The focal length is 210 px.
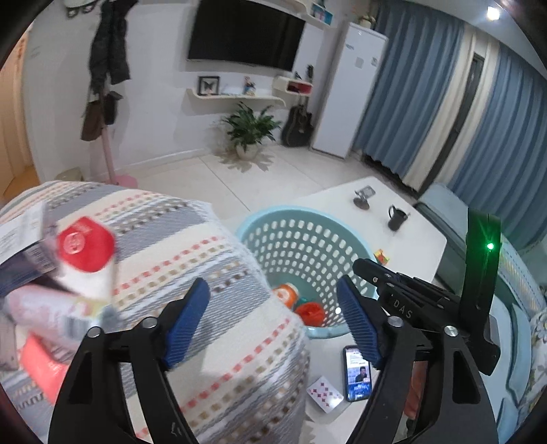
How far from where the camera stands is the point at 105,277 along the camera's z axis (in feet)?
0.456

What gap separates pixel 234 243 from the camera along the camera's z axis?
23.7cm

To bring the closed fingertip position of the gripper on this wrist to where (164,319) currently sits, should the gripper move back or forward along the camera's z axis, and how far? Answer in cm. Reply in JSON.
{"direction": "back", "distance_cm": 5.9}

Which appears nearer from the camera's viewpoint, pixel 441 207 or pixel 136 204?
pixel 136 204

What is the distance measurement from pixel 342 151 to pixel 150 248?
2610mm

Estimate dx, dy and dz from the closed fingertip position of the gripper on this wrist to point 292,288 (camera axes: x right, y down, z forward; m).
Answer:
(0.047, 0.126, 0.399)

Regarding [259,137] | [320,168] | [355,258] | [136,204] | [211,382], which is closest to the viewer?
[211,382]

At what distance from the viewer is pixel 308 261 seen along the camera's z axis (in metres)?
0.499

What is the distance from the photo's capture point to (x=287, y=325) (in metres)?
0.180

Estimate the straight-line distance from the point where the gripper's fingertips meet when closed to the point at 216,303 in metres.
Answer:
0.076

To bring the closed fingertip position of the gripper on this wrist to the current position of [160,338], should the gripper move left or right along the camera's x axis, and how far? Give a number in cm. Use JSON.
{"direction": "left", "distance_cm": 4.2}

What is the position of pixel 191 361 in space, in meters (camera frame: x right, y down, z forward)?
(-0.065, 0.107, 0.132)

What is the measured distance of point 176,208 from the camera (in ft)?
0.800

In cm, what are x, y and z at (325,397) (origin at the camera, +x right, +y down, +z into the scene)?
(12.0, 40.0, 35.9)

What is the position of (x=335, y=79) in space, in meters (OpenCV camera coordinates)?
(0.680, -1.627, 1.835)

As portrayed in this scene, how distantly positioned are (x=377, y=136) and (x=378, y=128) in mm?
99

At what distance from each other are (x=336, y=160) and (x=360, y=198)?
1597 millimetres

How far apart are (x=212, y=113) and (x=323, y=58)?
4.973 feet

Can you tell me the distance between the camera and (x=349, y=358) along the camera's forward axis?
1.448ft

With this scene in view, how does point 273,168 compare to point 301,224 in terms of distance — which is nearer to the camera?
point 301,224

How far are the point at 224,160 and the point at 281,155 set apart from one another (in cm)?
63.9

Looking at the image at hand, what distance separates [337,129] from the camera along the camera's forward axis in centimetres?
224.1

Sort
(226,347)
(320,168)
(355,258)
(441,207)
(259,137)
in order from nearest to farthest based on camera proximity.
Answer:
(226,347) → (355,258) → (441,207) → (259,137) → (320,168)

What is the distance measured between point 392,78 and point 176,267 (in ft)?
9.424

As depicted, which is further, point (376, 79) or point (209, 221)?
point (376, 79)

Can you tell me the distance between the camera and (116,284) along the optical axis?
15.3 centimetres

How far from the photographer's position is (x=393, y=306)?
0.121m
